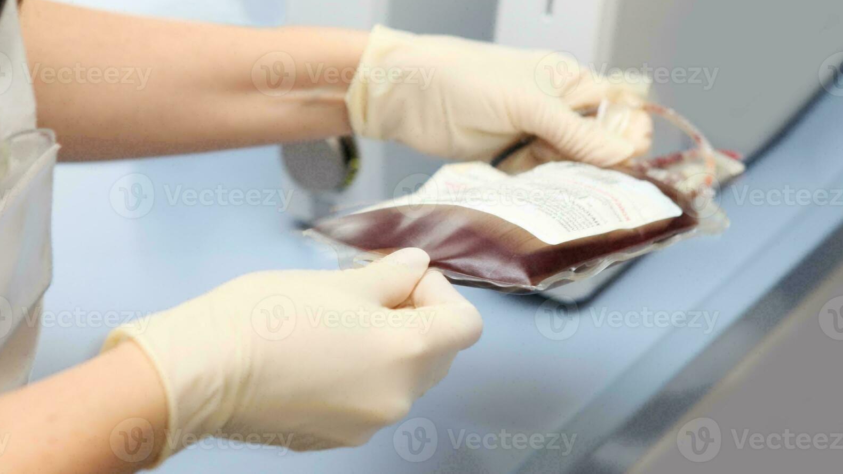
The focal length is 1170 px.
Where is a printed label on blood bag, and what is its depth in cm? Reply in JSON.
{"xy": [543, 198], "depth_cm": 50.4}
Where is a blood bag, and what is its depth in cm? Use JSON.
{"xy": [542, 217], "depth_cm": 48.6}
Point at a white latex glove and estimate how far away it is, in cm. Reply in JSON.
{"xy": [307, 352], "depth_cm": 43.7}
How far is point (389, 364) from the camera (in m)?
0.45
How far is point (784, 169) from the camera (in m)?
0.65
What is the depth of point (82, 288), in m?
0.63
